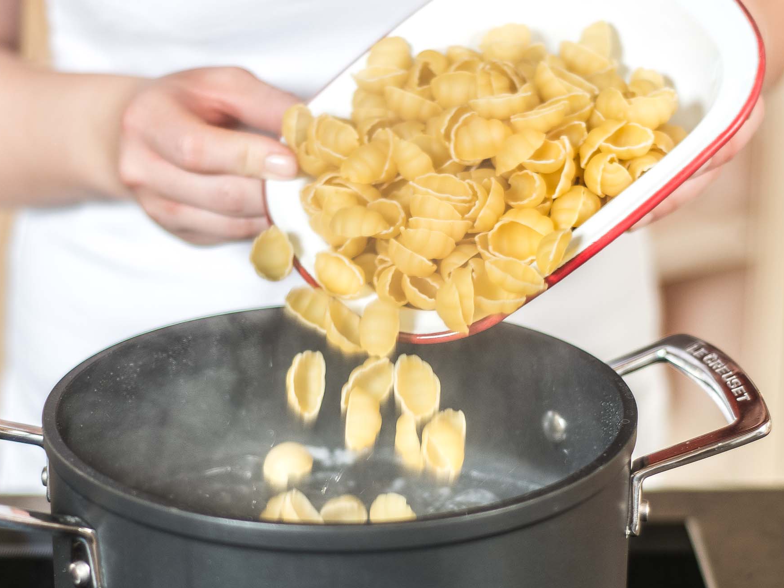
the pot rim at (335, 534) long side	216 millimeters.
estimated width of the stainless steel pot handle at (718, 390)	89 millimeters.
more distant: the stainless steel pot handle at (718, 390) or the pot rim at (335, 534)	The stainless steel pot handle.
